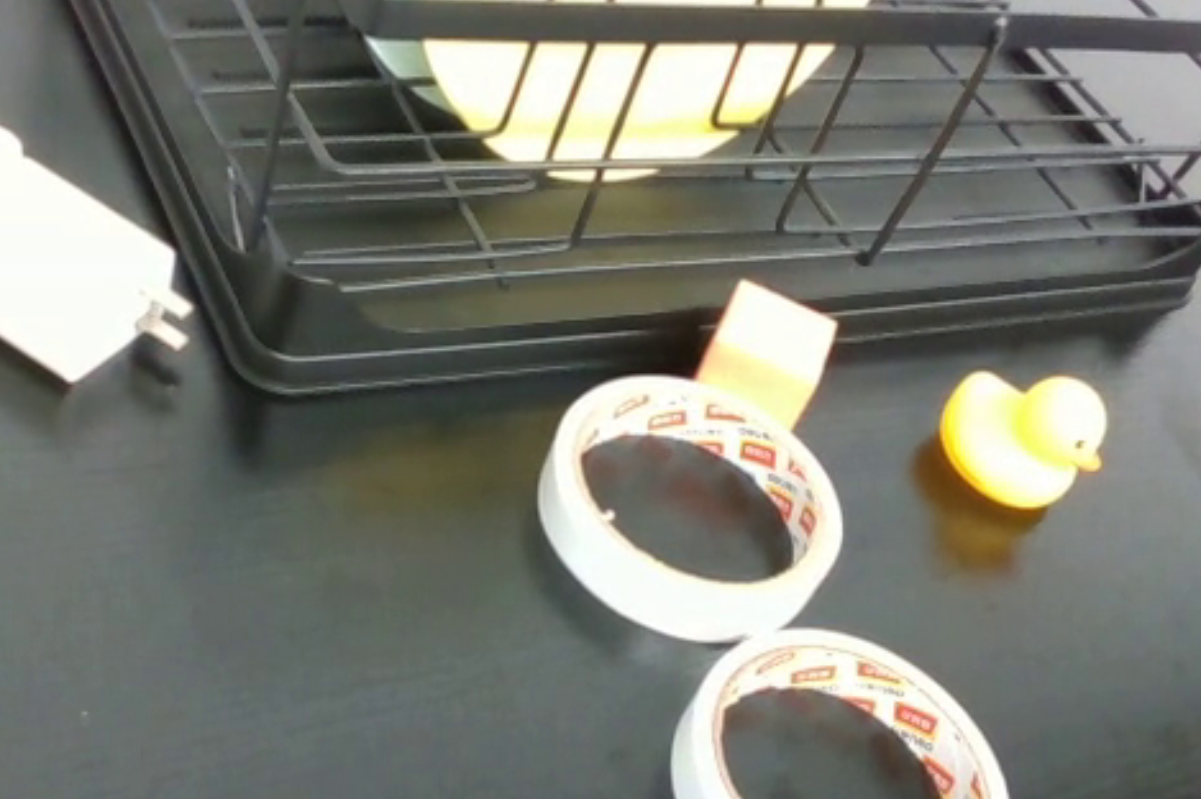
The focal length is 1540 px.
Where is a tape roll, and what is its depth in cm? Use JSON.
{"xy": [661, 597], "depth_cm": 45.3}
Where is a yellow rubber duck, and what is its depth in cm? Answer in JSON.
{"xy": [1020, 444], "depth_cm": 53.2}
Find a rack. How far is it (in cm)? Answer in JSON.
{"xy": [500, 257], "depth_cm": 52.6}
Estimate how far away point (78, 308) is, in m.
0.452
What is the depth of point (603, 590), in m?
0.459
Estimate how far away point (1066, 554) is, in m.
0.539
